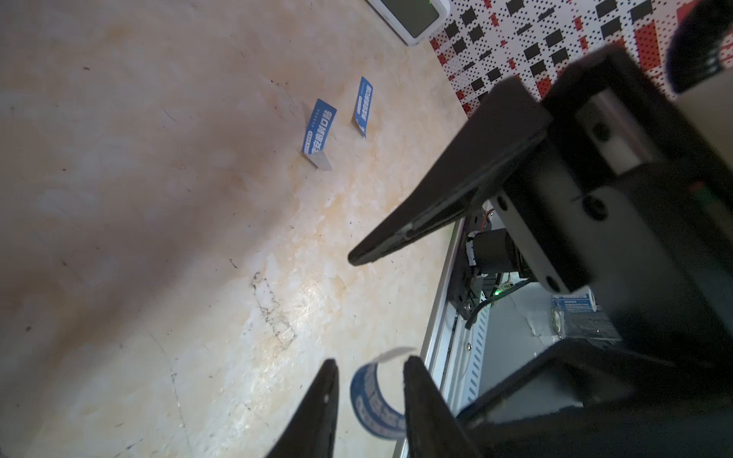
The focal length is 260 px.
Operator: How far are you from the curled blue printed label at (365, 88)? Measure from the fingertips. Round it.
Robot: The curled blue printed label at (365, 88) is 0.31 metres away.
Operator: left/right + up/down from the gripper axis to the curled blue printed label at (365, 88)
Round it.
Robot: To line the gripper up with the curled blue printed label at (365, 88) in its own frame, it should move 0.01 metres left and 0.09 metres up.
